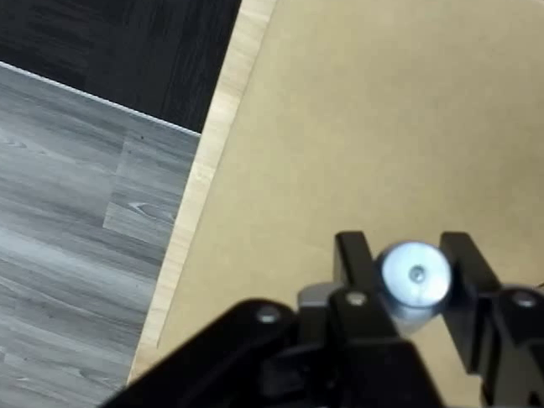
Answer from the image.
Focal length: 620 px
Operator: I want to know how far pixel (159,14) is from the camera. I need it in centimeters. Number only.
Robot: 116.3
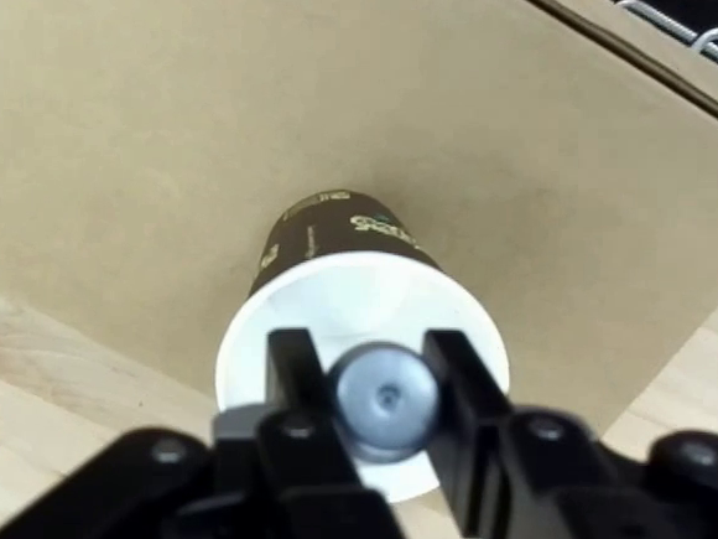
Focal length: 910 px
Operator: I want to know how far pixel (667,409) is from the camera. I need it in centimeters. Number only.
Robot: 52.5
